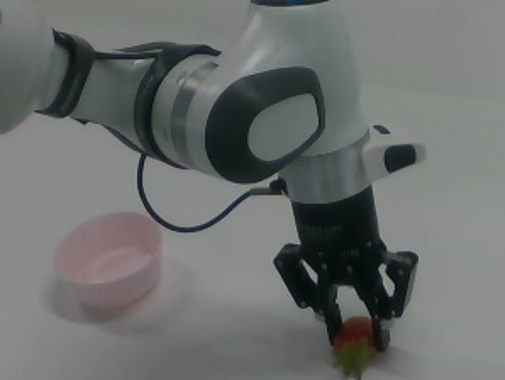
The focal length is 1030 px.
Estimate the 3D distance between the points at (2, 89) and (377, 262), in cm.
41.3
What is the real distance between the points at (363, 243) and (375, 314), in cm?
8.2
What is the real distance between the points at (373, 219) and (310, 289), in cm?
11.9
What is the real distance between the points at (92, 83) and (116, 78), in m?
0.025
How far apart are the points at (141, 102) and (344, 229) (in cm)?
21.1
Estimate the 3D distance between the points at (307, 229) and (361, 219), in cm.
4.9
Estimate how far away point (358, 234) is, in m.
0.907
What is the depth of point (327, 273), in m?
0.944
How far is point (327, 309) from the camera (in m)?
0.974
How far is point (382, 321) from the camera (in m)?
0.961
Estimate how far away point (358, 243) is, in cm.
90.9
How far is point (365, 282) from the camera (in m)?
0.939
